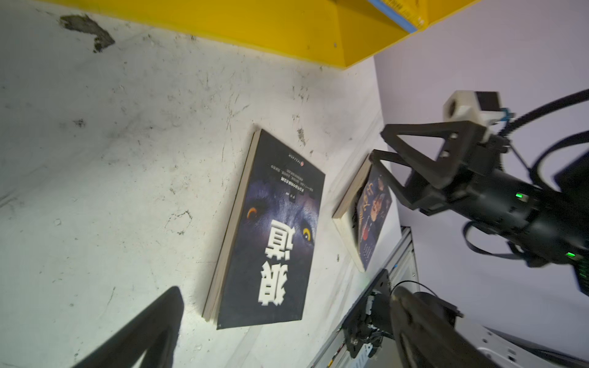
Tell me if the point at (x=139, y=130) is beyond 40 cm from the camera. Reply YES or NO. NO.
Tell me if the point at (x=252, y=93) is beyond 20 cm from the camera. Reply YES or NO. YES.
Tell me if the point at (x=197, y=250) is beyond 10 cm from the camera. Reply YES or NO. YES.
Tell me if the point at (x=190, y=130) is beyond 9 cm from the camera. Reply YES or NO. YES.
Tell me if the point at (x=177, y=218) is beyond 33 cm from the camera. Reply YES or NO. NO.
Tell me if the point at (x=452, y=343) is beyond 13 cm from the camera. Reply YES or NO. NO.
